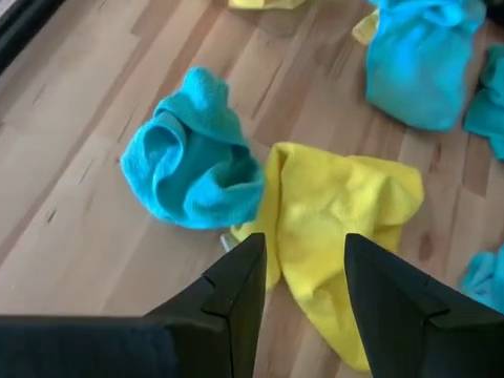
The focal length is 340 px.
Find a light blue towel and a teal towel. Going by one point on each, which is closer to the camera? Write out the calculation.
Light blue towel: at (419, 53), depth: about 41.7 cm
Teal towel: at (190, 168), depth: about 28.3 cm
Compare the depths: 28.3 < 41.7
Answer: teal towel
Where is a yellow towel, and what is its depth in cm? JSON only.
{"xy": [335, 194], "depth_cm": 32.5}
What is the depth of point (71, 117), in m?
0.33
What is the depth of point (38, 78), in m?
0.33
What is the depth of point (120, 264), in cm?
30.3
